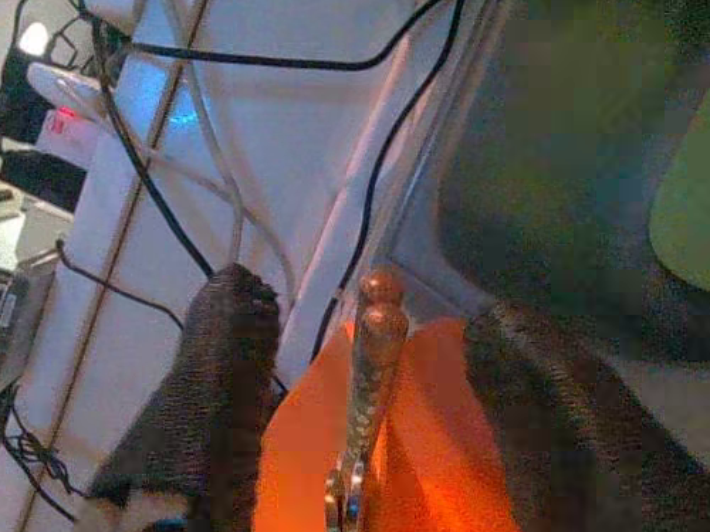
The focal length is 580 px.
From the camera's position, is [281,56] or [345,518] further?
[281,56]

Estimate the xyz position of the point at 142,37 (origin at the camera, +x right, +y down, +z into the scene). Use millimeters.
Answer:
(-155, -166, 417)

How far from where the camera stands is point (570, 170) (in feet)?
1.317

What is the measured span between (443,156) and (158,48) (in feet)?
0.672

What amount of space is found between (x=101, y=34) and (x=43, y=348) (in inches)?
9.92

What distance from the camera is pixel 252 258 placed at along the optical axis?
1.560ft

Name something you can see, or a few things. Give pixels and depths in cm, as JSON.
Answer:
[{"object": "slim metal utensil", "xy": [359, 420], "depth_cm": 12.2}]

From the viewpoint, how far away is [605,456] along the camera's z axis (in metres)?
0.065

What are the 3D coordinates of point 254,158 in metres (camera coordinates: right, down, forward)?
(-0.081, -0.085, 0.459)

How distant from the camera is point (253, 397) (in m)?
0.083

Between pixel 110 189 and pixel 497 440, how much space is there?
0.417 m

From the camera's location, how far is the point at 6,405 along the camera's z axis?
45.9 cm

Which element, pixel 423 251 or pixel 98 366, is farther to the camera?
pixel 98 366

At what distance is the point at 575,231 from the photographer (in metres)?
0.390

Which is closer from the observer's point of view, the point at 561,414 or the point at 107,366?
the point at 561,414

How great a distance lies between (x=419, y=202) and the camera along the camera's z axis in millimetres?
402

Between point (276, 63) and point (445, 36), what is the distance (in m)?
0.146

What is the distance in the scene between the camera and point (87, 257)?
447mm
